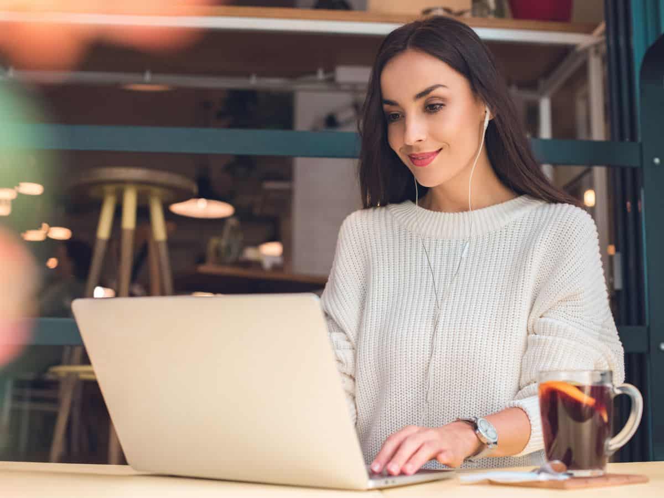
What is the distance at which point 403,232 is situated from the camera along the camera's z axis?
1609mm

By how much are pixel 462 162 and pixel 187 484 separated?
0.90m

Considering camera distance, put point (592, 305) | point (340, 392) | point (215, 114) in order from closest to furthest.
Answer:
point (340, 392)
point (592, 305)
point (215, 114)

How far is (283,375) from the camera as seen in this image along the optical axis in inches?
29.3

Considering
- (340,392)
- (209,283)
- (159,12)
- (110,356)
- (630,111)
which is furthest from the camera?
(209,283)

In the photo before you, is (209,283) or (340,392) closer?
(340,392)

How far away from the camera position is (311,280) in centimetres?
375

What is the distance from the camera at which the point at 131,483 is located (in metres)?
0.81

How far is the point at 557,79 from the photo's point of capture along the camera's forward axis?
107 inches

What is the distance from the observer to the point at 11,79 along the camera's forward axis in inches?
116

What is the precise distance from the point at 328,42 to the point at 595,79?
2.63 ft

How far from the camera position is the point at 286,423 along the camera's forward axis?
0.76 metres

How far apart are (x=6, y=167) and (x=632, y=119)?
2.29 m

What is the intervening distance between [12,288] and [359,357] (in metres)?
2.88

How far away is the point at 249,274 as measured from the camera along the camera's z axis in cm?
365

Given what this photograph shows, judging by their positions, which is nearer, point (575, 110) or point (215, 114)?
point (575, 110)

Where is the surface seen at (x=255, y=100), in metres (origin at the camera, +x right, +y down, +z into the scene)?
(-0.53, -1.03, 5.66)

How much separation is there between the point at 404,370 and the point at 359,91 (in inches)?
83.8

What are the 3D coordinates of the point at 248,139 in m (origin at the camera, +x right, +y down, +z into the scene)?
(-0.18, -0.24, 1.76)

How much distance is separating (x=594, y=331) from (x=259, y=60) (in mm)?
1751

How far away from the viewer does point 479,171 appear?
1.58 metres

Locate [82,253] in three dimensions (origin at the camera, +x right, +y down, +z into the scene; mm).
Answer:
(-1492, 28, 4895)

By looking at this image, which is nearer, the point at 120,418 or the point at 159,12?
the point at 120,418
